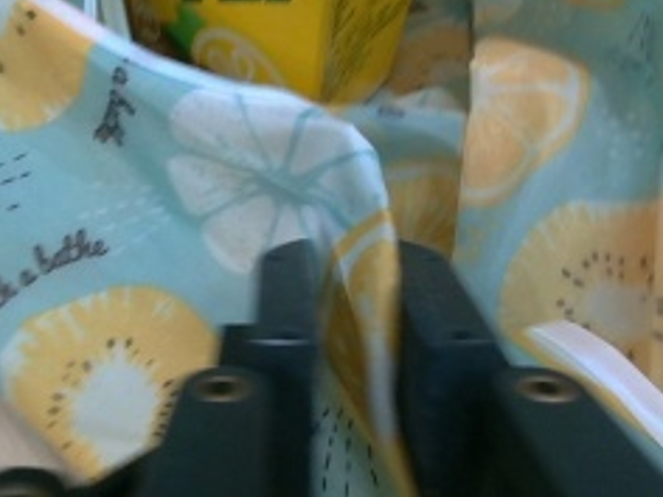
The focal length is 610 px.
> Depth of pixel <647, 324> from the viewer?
129 millimeters
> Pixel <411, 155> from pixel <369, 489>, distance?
91 millimeters
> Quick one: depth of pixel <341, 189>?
106 millimeters
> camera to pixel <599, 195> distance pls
146 millimeters
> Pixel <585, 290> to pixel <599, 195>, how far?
25 millimeters
